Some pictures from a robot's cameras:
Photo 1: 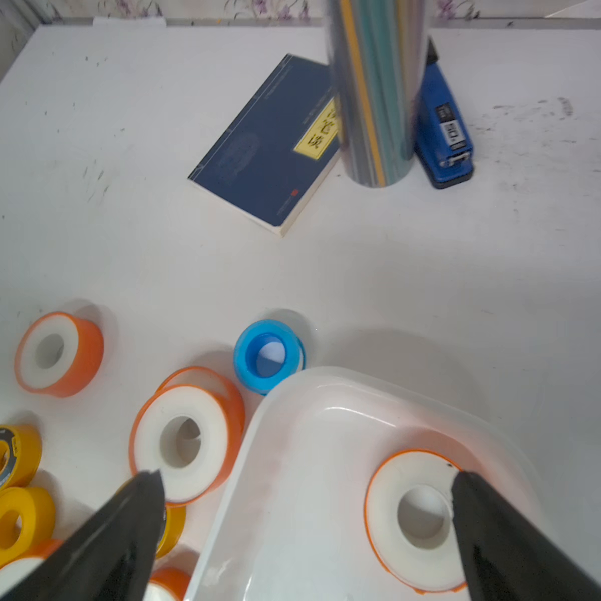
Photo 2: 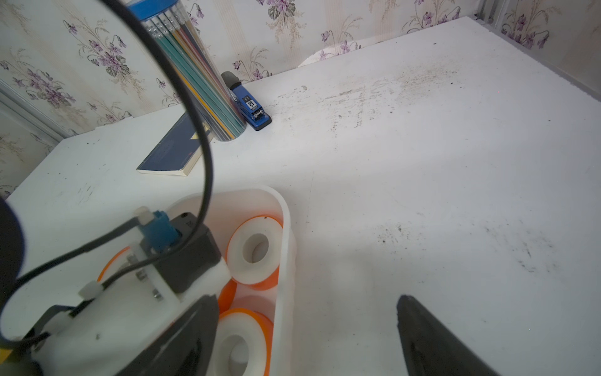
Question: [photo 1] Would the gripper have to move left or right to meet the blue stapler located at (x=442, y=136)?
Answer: right

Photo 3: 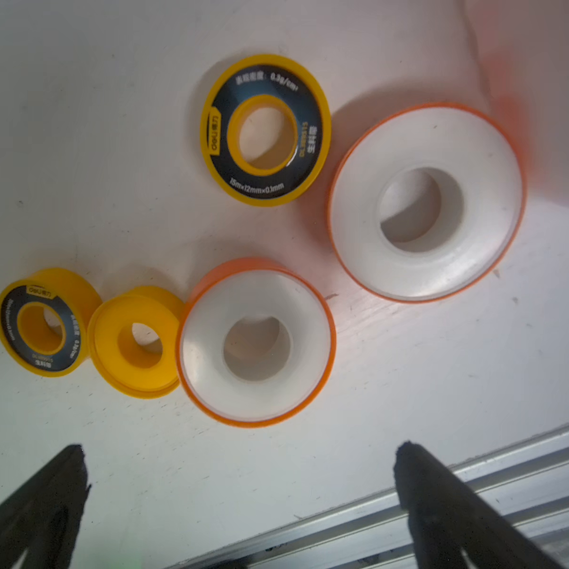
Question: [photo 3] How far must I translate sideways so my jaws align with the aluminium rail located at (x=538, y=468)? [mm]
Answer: 158 millimetres to the right

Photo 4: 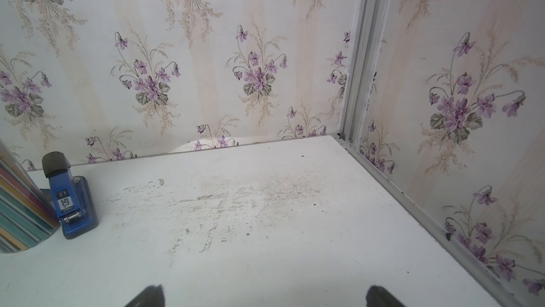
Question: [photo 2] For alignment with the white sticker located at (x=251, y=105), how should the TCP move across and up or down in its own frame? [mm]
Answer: 95 millimetres to the left and 41 millimetres up

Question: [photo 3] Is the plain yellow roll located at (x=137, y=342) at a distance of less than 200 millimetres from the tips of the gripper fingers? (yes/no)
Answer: yes

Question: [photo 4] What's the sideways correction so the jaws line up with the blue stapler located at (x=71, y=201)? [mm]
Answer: 247 millimetres to the left

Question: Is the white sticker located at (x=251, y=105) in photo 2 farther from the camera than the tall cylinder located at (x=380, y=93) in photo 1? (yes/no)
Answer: yes

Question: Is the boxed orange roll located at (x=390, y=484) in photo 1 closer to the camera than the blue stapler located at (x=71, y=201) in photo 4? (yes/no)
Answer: yes

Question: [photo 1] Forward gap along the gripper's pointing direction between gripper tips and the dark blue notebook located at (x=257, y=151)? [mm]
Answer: approximately 312 millimetres

